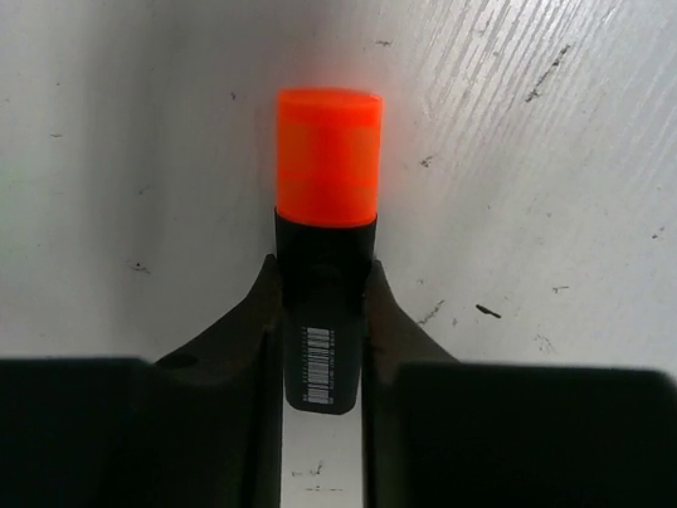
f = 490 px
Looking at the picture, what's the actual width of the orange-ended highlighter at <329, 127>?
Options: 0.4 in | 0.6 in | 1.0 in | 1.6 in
1.0 in
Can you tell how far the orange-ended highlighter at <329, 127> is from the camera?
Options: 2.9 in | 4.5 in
4.5 in
